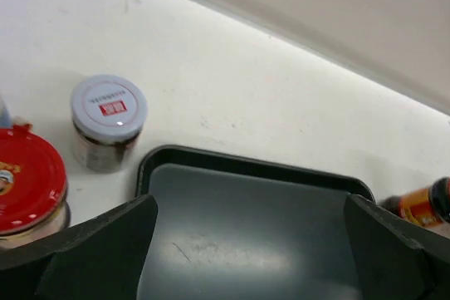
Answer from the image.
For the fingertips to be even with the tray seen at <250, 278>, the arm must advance 5.8 centimetres.
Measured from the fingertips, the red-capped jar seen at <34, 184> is 13.9 centimetres away.
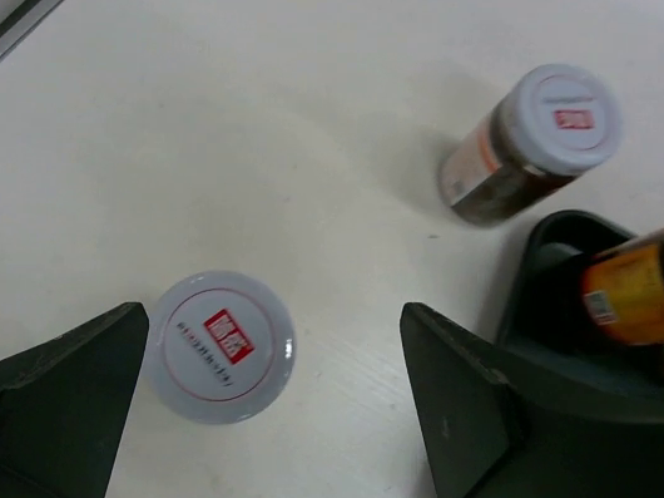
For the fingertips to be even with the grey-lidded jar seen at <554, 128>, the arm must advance 12.7 centimetres.
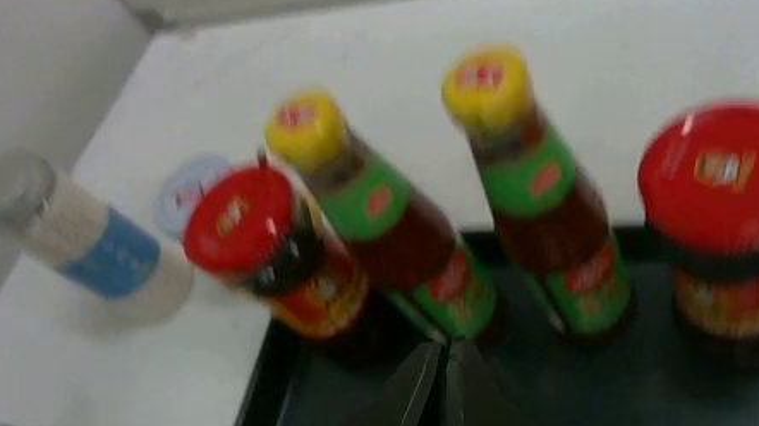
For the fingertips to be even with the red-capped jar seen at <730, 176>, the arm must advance 10.6 centimetres.
